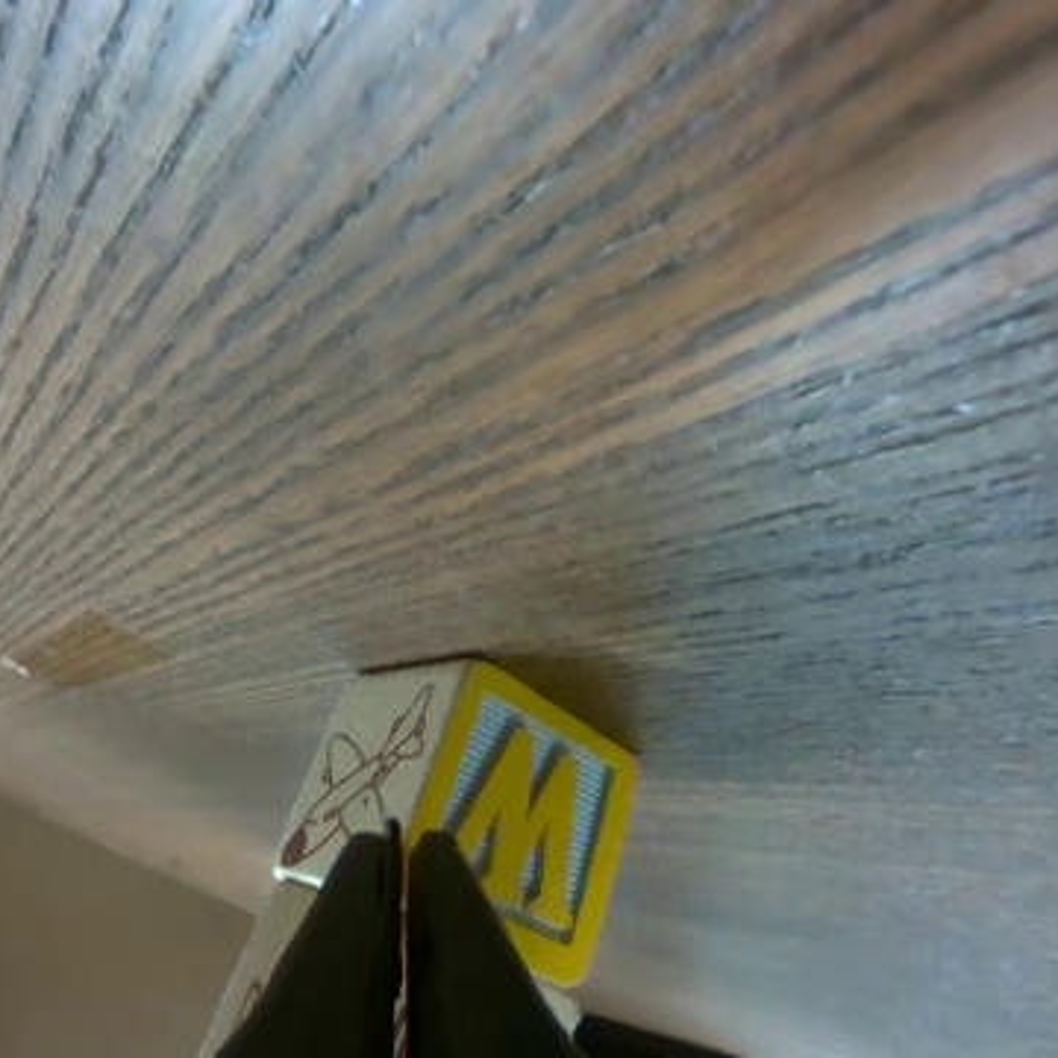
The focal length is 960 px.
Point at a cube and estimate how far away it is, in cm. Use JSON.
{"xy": [454, 753], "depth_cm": 11.0}
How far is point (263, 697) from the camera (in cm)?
17.3
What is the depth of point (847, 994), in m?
0.21
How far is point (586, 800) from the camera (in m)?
0.12
